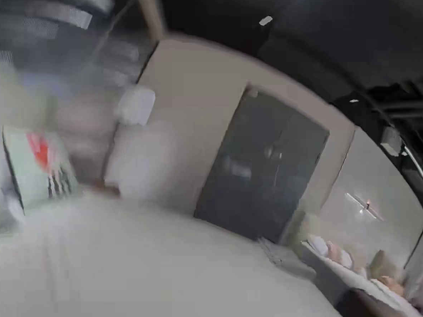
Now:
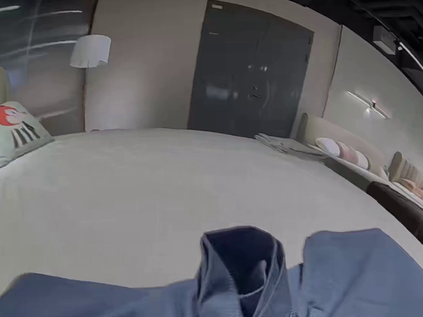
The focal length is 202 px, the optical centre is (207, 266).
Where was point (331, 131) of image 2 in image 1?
[324, 230]
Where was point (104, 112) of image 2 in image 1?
[127, 164]
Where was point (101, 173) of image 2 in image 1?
[152, 301]
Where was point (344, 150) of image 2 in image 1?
[331, 249]
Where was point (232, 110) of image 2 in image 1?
[240, 197]
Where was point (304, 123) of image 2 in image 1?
[301, 219]
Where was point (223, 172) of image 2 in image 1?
[242, 315]
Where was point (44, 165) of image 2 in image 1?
[85, 251]
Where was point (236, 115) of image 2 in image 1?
[242, 201]
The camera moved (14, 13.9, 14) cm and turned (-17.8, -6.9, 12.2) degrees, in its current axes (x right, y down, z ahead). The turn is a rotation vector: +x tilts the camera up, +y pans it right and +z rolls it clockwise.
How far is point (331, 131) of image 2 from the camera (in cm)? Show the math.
Same point in image 1: (324, 230)
Lens distortion: too large to triangulate
Estimated depth ≈ 205.9 cm
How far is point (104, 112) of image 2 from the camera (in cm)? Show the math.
Same point in image 1: (127, 164)
Lens distortion: too large to triangulate
Estimated depth ≈ 180.8 cm
